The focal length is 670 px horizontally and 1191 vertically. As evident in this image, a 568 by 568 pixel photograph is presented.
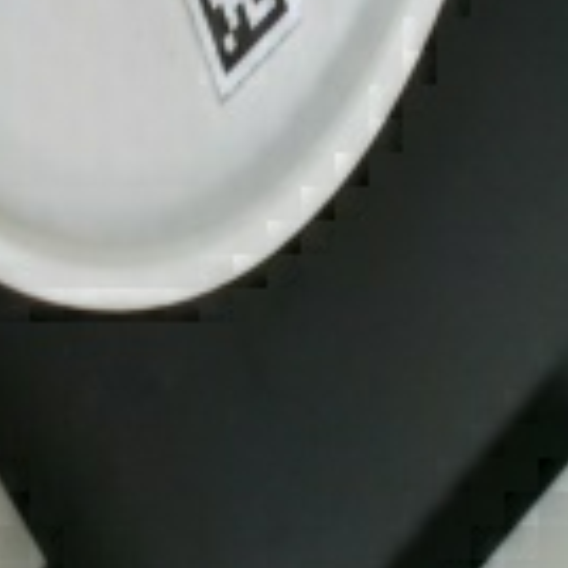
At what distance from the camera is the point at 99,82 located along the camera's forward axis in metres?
0.182

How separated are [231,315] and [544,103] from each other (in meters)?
0.096

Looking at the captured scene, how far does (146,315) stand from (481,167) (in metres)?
0.100

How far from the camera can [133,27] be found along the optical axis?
0.180 meters

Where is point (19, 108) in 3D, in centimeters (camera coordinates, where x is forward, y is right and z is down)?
(18.3, -7.1, -2.7)

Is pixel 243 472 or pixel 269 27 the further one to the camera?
pixel 243 472

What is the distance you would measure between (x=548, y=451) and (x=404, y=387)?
4.7 centimetres

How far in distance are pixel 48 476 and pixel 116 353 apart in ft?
0.101

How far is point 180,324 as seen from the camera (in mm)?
198

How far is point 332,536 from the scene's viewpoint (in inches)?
8.24

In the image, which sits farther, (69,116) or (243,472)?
(243,472)

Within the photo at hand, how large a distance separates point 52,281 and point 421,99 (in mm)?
107

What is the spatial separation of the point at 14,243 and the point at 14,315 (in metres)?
0.014

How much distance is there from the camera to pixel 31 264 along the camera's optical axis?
0.189m

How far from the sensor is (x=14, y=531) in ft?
0.639

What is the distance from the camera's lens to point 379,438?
0.204m

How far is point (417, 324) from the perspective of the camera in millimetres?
198

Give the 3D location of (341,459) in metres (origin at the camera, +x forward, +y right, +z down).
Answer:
(0.205, 0.018, 0.030)

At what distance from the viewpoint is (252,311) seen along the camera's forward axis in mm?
197

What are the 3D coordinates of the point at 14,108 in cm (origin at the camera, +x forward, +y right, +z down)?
(18.3, -7.2, -2.7)
